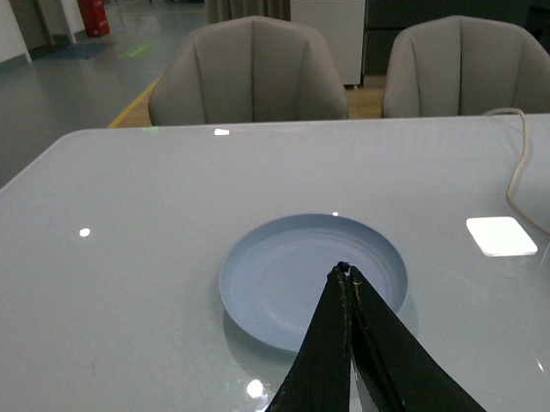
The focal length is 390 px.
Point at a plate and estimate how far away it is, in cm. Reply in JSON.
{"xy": [280, 271], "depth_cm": 45.0}
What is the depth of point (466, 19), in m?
1.024
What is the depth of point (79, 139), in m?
0.775
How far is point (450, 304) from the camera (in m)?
0.408
